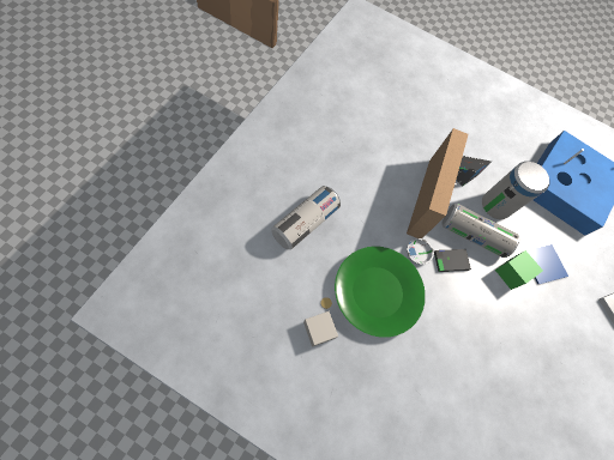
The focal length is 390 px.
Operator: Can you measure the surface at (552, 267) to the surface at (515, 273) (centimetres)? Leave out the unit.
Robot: 11.4
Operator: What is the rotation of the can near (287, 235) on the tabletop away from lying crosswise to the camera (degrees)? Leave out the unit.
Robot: 44
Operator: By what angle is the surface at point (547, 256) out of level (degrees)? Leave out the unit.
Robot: 0
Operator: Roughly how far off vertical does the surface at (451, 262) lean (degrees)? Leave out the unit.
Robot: 90
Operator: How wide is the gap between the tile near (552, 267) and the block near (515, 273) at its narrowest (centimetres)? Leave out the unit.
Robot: 1.4
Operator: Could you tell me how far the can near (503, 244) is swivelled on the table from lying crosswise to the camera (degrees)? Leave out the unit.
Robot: 27
